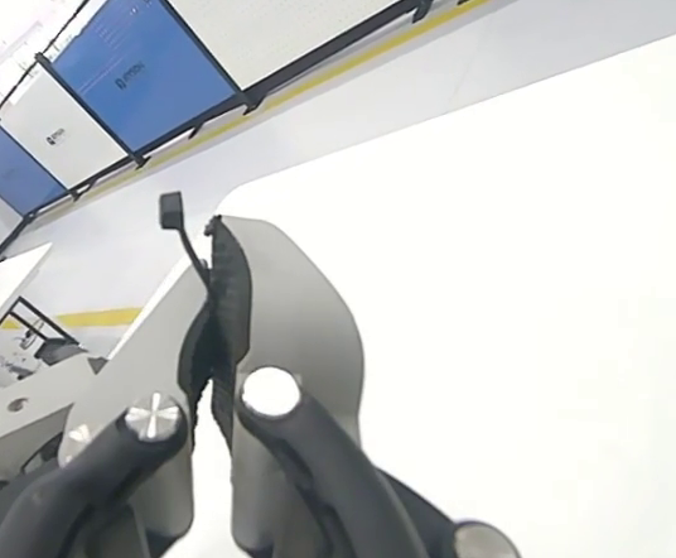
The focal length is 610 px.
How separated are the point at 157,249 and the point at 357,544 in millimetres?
2500

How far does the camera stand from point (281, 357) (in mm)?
101

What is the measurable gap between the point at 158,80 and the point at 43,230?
1765 mm

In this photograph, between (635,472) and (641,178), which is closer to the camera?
(635,472)

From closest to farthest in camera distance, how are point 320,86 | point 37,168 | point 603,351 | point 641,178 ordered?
point 603,351 → point 641,178 → point 320,86 → point 37,168

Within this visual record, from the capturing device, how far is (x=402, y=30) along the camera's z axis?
244.6 centimetres

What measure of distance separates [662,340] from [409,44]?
222.7cm

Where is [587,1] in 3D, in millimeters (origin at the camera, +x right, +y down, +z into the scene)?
(688, -791, 1792)

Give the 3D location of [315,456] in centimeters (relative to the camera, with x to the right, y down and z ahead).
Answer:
(-0.3, 2.4, 8.0)

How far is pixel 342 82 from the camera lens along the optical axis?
8.037 ft

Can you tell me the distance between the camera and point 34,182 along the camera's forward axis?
405.4 centimetres

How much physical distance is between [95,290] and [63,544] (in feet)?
8.87

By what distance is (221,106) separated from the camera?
3.08 meters

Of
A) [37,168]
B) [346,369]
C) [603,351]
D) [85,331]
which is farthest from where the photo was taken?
[37,168]

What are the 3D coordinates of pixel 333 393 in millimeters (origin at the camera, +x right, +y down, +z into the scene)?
(-1, 19, 99)

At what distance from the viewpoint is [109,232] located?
3.03 m

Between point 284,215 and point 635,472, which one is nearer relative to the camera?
point 635,472

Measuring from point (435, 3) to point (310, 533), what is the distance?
264.8 centimetres

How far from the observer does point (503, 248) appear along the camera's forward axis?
15.36 inches

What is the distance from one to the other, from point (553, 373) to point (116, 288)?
7.751 feet

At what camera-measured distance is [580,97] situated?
1.462 feet

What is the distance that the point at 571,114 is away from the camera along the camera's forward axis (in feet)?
1.44

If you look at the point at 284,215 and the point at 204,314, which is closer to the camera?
the point at 204,314
